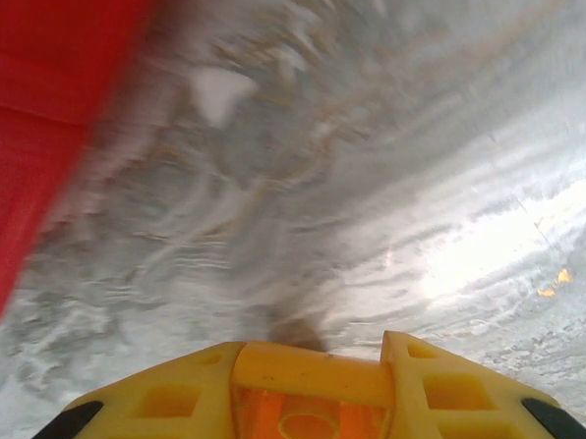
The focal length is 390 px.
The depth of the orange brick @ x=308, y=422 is 0.08 metres.
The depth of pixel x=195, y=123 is 0.14 metres.
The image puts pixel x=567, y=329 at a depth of 0.13 metres.
